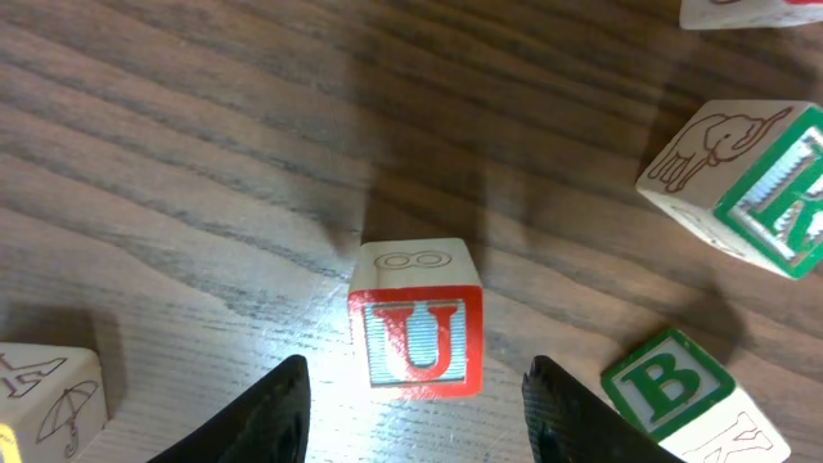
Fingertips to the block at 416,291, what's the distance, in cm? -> 2.1
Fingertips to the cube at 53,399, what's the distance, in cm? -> 9.9
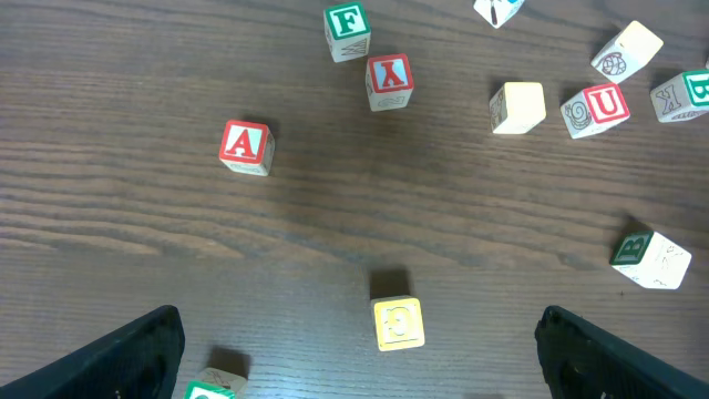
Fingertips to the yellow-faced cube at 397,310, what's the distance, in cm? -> 14.5
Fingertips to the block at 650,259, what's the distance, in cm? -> 25.7
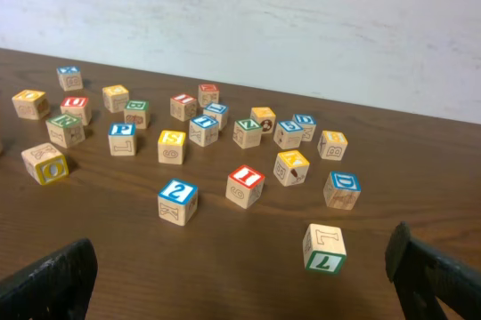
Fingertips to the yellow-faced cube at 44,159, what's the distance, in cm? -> 28.4
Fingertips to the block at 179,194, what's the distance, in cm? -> 19.3
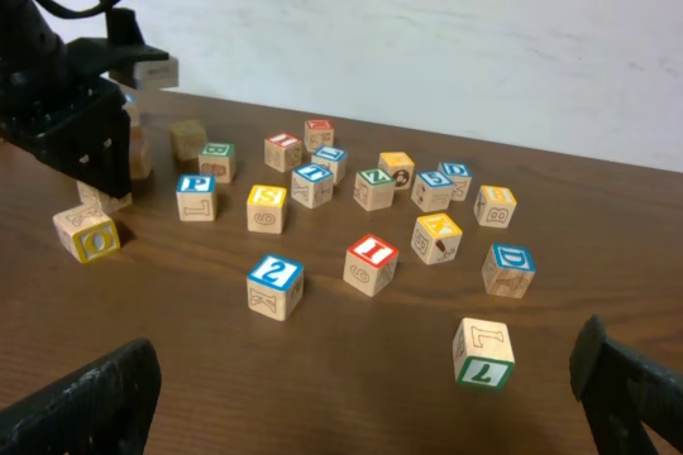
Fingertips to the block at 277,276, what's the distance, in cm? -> 19.3
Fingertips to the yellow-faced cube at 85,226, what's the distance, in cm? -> 28.5
